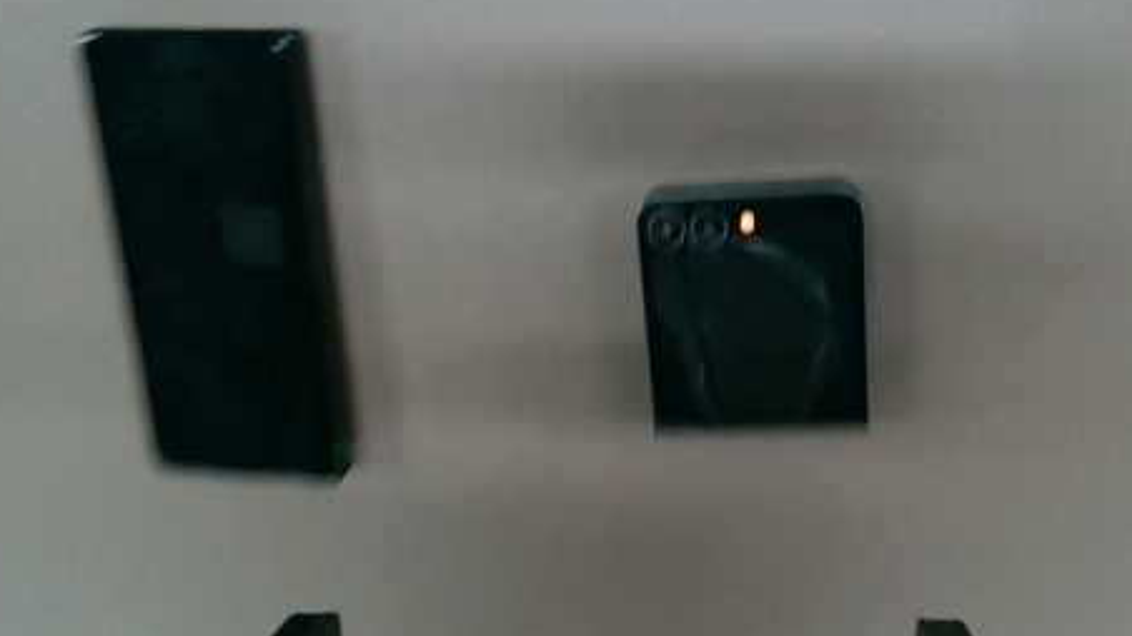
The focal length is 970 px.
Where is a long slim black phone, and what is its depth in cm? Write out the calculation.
Location: (221, 249)
Endpoints: (191, 27), (246, 472)
Size in pixels = sqrt((246 - 191)^2 + (472 - 27)^2) = 448 px
Actual size: about 15.8 cm
Distance = focal length * actual size / size in pixels = 970 * 15.8 / 448 = 34.2 cm
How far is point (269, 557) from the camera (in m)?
0.376
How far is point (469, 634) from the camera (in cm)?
38.1
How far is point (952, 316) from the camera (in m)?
0.320
